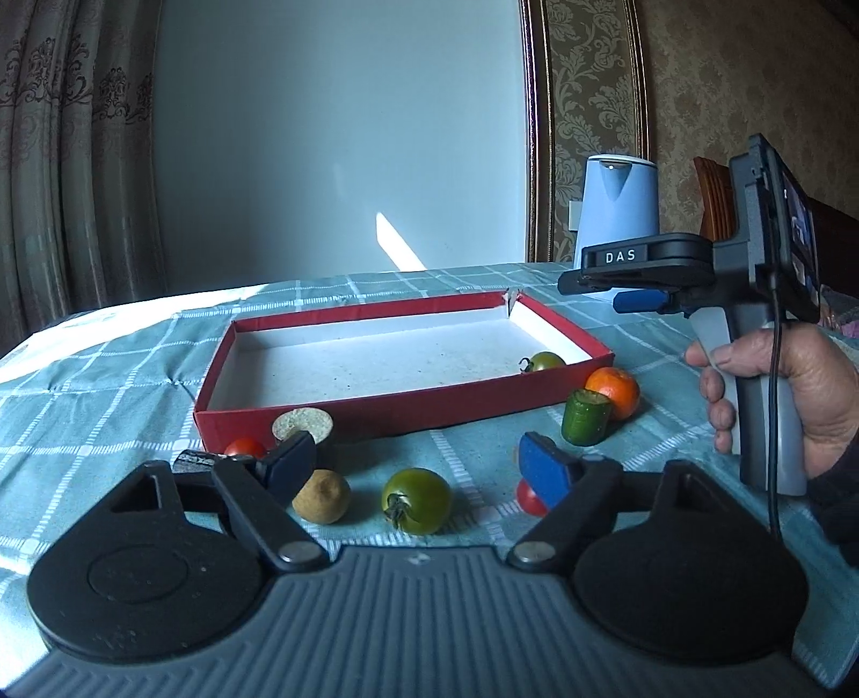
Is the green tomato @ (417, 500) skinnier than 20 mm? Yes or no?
no
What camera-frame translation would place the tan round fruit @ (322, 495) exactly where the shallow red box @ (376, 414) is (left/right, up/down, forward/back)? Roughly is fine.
20 mm to the right; 29 mm up; 66 mm forward
